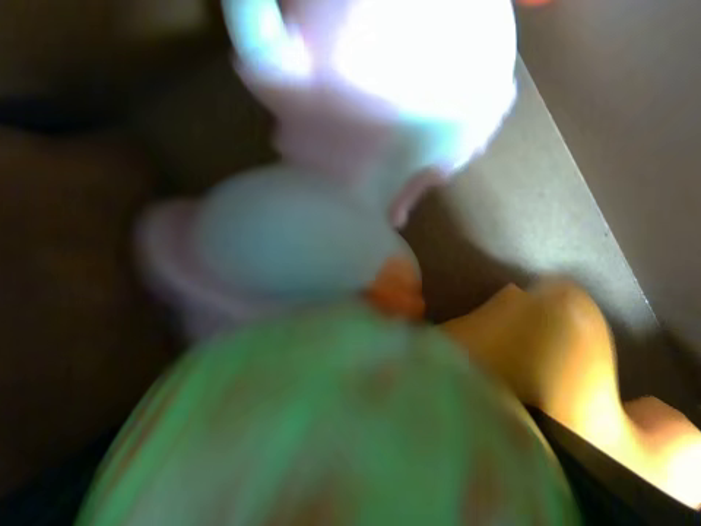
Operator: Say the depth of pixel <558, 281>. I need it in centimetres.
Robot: 13.4 centimetres, roughly.
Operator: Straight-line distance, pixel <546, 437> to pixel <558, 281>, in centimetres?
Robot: Straight line: 6.5 centimetres.
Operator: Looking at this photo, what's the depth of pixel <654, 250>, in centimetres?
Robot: That's 11.8 centimetres.
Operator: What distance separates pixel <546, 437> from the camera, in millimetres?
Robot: Around 79 millimetres.
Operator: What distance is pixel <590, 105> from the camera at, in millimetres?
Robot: That's 111 millimetres.
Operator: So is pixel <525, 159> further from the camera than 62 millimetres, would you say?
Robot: yes
